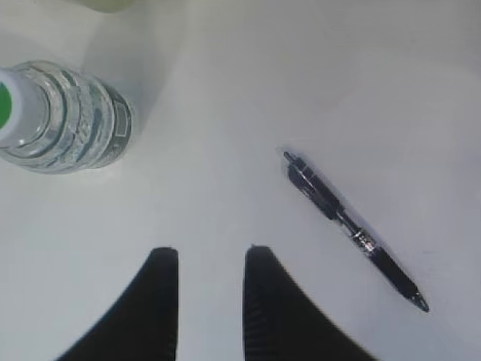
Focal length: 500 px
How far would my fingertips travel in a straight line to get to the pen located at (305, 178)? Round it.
Distance from the claw tips to the pen located at (305, 178) is estimated at 25 cm.
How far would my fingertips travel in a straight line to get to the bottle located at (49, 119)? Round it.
Distance from the claw tips to the bottle located at (49, 119) is estimated at 13 cm.
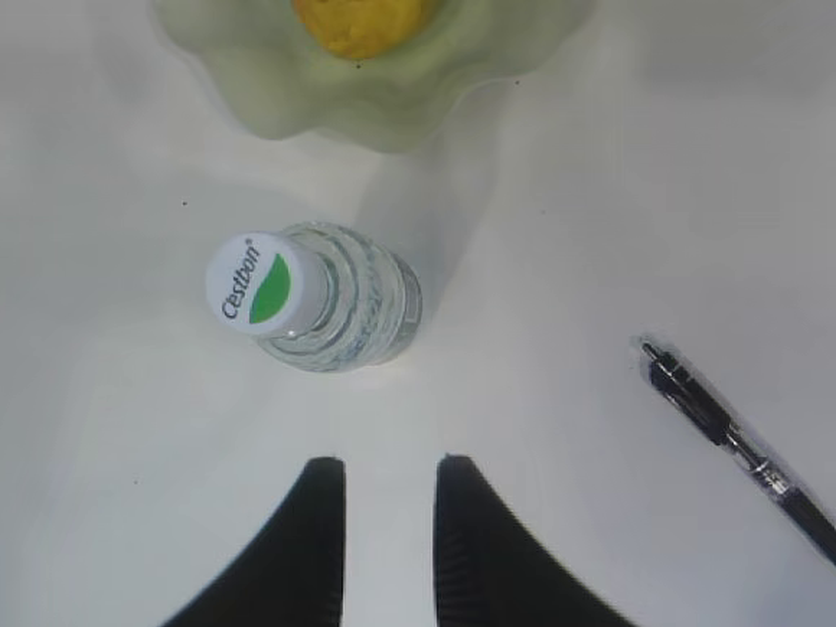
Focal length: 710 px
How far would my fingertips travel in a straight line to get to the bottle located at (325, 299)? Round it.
Distance from the claw tips to the bottle located at (325, 299) is estimated at 11 cm.
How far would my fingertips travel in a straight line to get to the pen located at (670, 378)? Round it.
Distance from the claw tips to the pen located at (670, 378) is estimated at 26 cm.
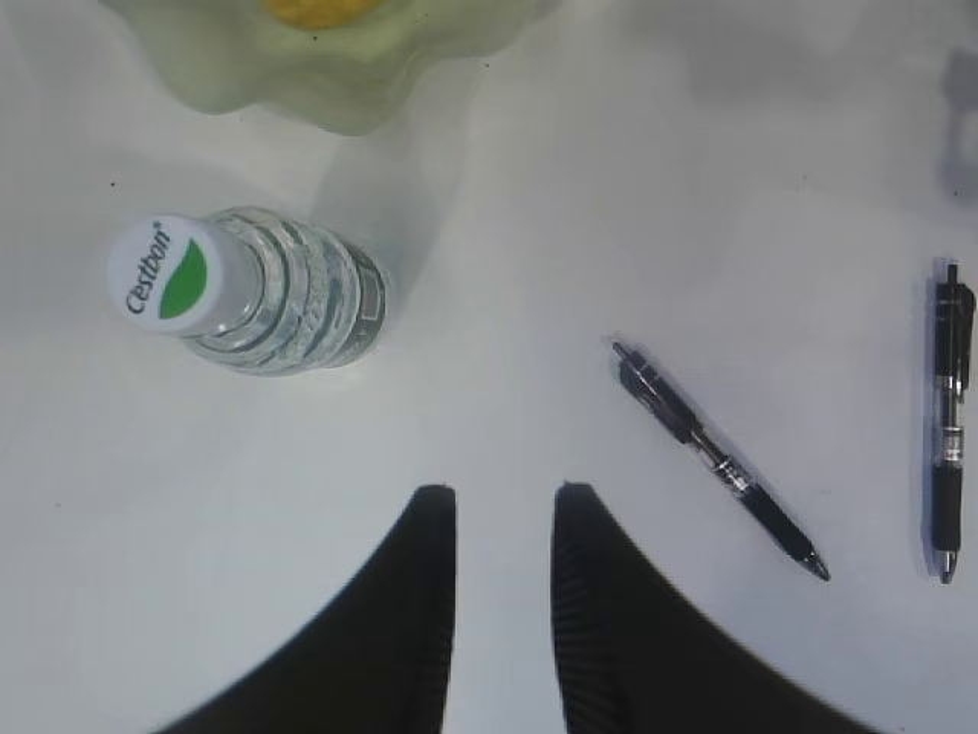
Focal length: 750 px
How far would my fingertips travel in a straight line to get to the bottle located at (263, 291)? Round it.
Distance from the claw tips to the bottle located at (263, 291) is estimated at 13 cm.
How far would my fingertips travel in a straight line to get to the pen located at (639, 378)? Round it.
Distance from the claw tips to the pen located at (639, 378) is estimated at 25 cm.
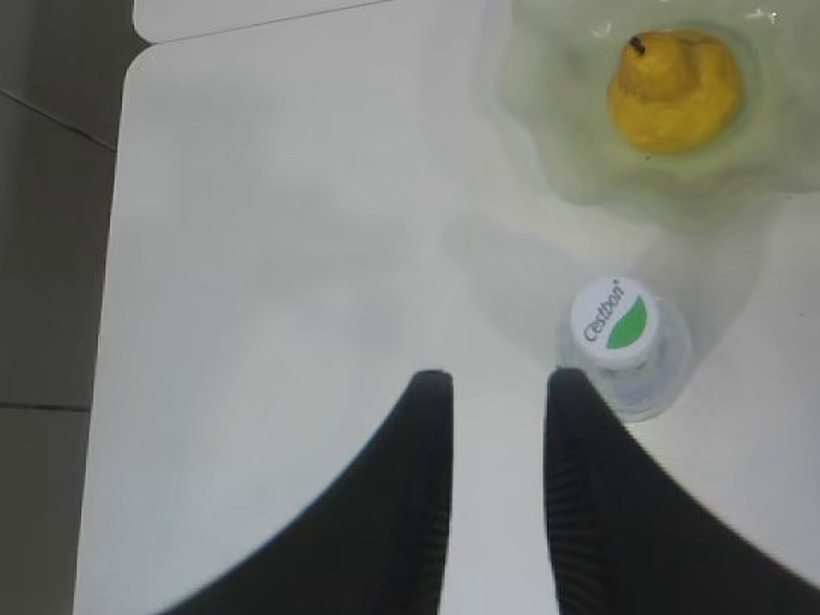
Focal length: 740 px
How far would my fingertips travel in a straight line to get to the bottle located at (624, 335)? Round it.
Distance from the claw tips to the bottle located at (624, 335) is estimated at 15 cm.
